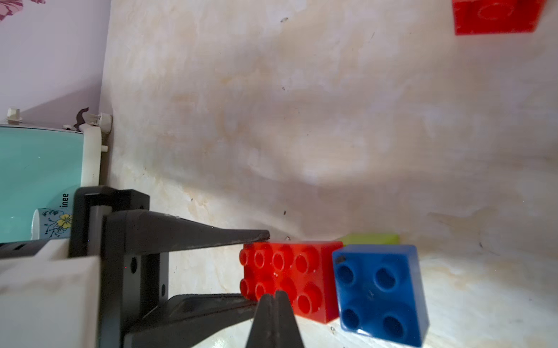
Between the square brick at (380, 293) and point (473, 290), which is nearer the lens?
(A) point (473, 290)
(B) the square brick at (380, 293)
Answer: B
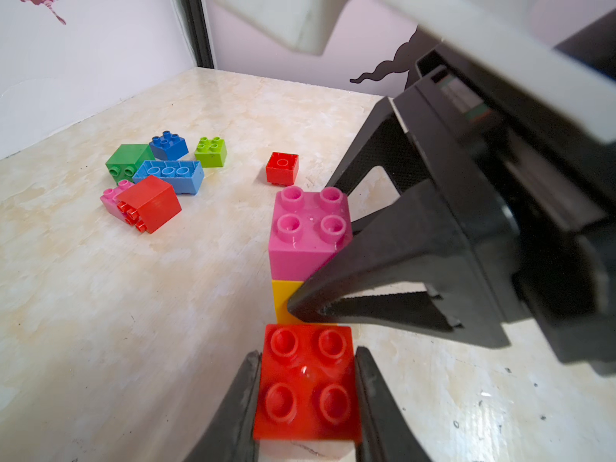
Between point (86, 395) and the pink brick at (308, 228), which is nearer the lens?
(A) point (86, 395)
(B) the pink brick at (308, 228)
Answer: B
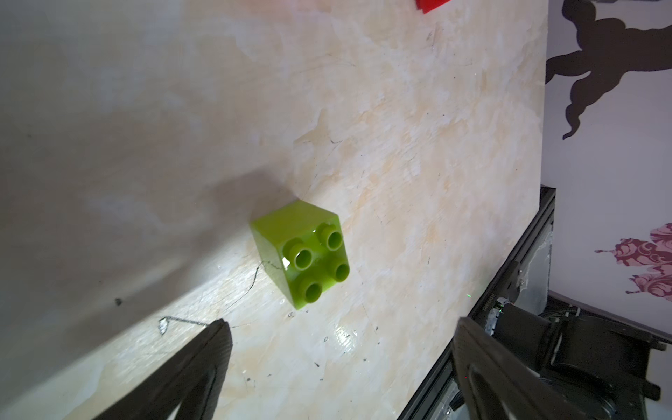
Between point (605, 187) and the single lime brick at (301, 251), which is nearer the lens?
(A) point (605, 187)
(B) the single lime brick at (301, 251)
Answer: B
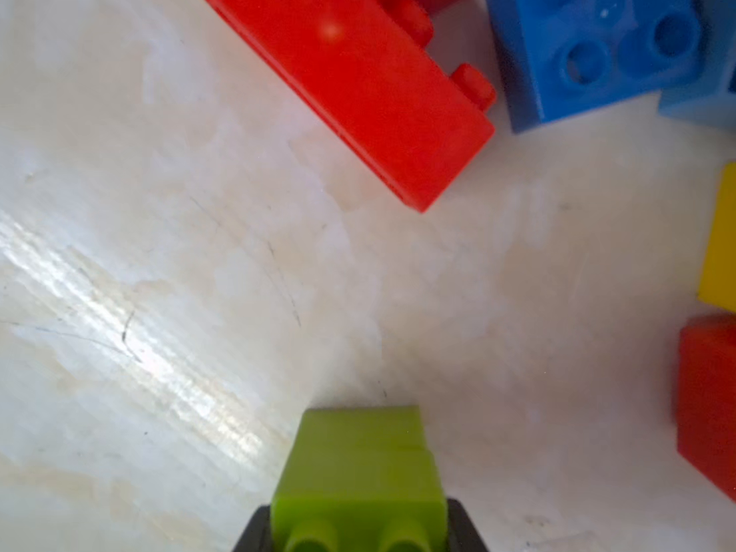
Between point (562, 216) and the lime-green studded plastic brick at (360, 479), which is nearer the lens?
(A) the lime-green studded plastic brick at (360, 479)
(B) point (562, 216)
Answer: A
